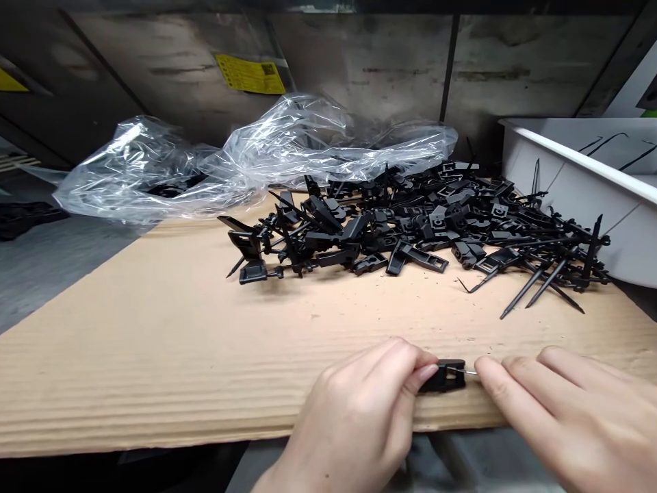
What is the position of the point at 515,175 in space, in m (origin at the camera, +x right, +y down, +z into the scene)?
(0.321, -0.169, 0.300)

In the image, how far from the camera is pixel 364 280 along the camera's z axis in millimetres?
227

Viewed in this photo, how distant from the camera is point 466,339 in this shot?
0.151 meters

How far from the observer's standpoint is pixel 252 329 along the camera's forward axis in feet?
0.706

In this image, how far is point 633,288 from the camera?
0.131m

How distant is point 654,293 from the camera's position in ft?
0.401

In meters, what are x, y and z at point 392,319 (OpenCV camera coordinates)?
(0.056, 0.085, 0.184)

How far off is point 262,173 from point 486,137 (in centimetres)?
49.2

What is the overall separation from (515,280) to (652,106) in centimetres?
43.1

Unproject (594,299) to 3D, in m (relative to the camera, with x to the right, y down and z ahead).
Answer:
(0.246, 0.068, 0.138)

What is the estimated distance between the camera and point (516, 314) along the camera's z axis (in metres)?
0.151

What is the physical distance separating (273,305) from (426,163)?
0.299 m

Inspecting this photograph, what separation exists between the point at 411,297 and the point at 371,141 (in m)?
0.393

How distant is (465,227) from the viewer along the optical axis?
218 mm

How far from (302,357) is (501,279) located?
0.660 ft

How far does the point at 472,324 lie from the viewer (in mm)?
158

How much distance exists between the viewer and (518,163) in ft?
0.940

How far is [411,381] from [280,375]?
0.100m
